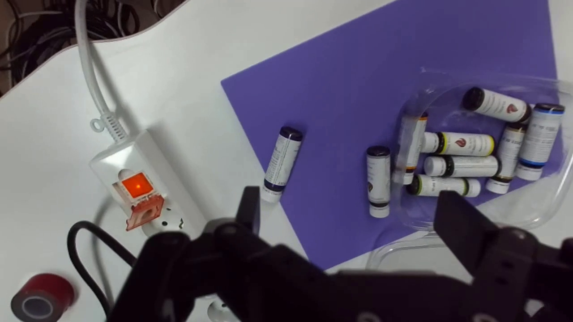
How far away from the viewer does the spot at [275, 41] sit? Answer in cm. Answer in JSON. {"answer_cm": 31}
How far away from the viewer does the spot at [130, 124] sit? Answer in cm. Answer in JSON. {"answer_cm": 32}
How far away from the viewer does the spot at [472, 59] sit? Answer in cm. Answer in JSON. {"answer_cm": 33}
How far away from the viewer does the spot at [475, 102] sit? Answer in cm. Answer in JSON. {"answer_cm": 33}
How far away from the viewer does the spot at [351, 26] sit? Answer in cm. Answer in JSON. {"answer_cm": 31}
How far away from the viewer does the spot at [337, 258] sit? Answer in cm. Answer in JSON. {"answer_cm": 40}
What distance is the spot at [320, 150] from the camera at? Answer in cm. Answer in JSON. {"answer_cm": 35}
